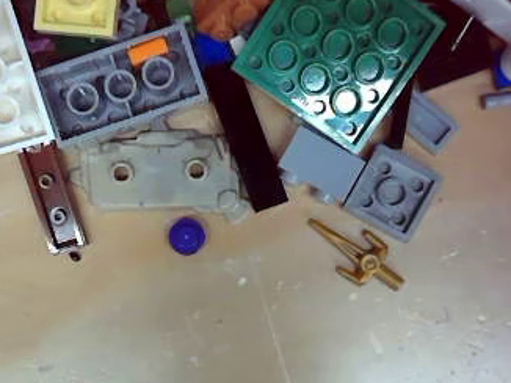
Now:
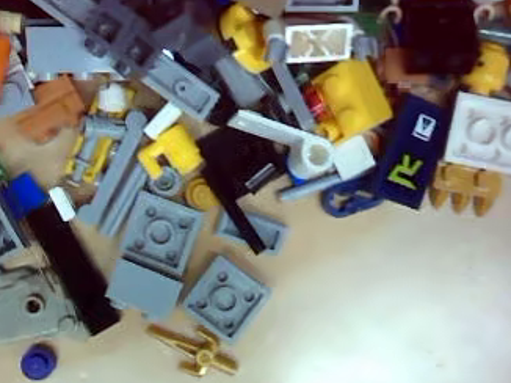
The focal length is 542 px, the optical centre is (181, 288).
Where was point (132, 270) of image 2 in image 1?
[311, 140]
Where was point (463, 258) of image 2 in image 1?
out of view
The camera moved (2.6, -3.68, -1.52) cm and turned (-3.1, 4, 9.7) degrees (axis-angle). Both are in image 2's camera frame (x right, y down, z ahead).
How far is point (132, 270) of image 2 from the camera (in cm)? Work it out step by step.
In image 1: (311, 140)
Lens distortion: small
Corrected for the turn = (311, 140) rotated by (3.1, -4, -9.7) degrees = (244, 93)
Parallax in y = 93 − 270 = -177 px
Pixels from centre = 93 − 288 = -195 px
Depth = (focal length × move down − pixels from centre × move ahead) ÷ parallax = (542 × (-3.68) − (-195) × (-1.52)) ÷ (-177) = (-1994.56 − 296.4) ÷ (-177) = -2290.96 ÷ (-177) = 12.9 cm
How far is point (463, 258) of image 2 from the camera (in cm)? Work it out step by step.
In image 1: out of view, so can't triangulate
Estimated depth ≈ 14.9 cm
